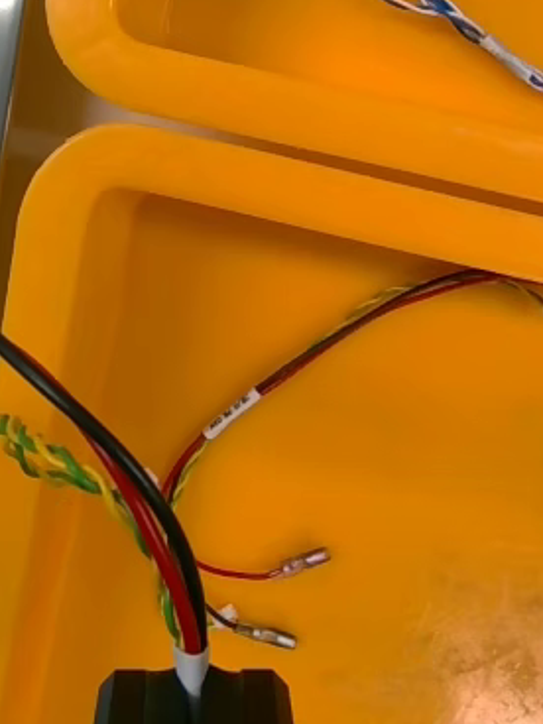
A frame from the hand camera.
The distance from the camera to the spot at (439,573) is 0.282 m.
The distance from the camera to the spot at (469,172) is 0.181 m.
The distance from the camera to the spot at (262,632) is 0.281 m.
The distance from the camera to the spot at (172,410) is 0.263 m.
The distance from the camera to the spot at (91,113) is 0.237 m.
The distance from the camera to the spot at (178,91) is 0.173 m.
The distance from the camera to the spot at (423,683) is 0.294 m.
